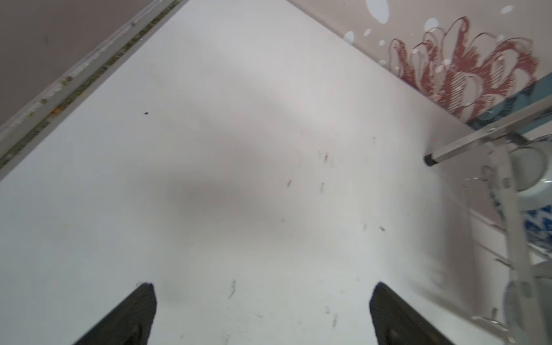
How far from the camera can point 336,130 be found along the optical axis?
0.289 metres

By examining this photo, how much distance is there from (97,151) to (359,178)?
27.0 centimetres

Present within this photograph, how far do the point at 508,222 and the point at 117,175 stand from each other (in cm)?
35.4

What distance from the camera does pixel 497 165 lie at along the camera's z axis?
0.834 feet

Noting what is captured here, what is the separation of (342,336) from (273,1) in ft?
1.327

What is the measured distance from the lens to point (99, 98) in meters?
0.190

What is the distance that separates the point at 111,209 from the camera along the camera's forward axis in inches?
6.58

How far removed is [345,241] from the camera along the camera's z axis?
240 millimetres

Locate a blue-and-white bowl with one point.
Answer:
[550, 221]

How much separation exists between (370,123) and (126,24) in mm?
352

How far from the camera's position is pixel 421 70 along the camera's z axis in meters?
0.408

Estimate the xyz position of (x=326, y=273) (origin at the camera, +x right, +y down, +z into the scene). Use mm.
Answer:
(48, 91, 220)

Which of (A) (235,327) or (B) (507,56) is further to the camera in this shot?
(B) (507,56)

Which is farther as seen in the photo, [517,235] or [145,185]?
[517,235]

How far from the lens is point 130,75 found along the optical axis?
0.683 ft

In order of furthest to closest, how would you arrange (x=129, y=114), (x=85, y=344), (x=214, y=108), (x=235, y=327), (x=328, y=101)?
(x=328, y=101) > (x=214, y=108) > (x=129, y=114) > (x=235, y=327) > (x=85, y=344)

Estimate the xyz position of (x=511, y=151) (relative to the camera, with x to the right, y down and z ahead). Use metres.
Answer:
(0.250, -0.022, 0.252)

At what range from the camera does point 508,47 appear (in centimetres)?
35.2
